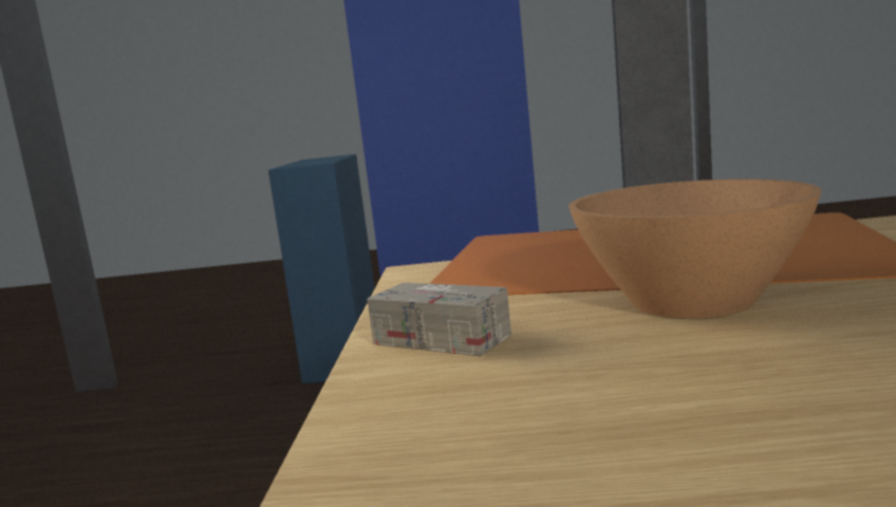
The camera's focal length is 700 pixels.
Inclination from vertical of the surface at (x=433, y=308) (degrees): 1 deg
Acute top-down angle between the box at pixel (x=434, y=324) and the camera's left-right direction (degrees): 33 deg
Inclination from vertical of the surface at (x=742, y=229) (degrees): 20 deg
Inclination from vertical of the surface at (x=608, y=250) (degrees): 27 deg
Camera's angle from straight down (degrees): 79 deg
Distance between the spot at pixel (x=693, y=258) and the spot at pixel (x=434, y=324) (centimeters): 13.2 centimetres
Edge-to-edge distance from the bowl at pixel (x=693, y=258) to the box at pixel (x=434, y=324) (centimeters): 5.2 centimetres
